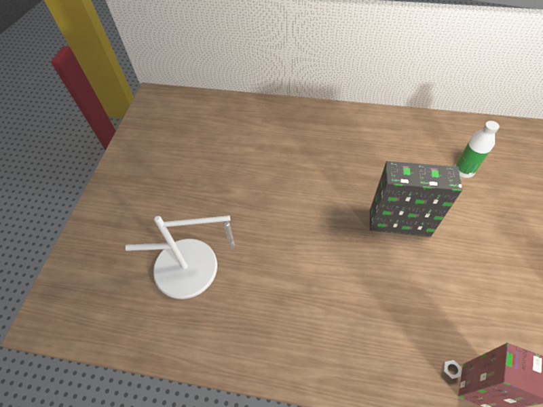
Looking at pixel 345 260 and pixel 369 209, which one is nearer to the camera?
pixel 345 260

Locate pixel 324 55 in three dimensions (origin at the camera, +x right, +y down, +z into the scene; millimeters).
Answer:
(152, -430, 1094)

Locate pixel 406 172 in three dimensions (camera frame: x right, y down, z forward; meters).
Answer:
(0.286, -0.066, 0.801)

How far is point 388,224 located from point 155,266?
574 mm

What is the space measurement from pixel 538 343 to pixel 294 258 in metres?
0.549

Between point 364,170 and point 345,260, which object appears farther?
point 364,170

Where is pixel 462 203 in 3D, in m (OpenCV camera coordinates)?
(0.503, -0.001, 0.994)

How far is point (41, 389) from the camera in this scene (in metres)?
1.647

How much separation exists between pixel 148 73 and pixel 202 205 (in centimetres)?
55.4

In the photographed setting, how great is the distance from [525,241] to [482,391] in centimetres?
43.5

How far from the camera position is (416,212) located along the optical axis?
862mm

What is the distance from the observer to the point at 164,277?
89.7 centimetres

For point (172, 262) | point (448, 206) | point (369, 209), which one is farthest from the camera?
point (369, 209)

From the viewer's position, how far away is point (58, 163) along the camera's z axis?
235.1 cm

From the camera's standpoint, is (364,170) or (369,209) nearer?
(369,209)

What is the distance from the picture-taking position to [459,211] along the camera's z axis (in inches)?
38.60

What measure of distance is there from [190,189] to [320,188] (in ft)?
1.186

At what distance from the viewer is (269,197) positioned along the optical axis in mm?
1028

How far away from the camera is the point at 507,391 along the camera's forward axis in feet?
2.022

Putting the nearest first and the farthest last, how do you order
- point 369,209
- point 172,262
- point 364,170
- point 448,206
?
point 448,206 → point 172,262 → point 369,209 → point 364,170

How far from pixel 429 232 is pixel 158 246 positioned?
641 mm

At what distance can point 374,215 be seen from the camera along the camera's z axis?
909 mm

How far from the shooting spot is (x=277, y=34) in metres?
1.064
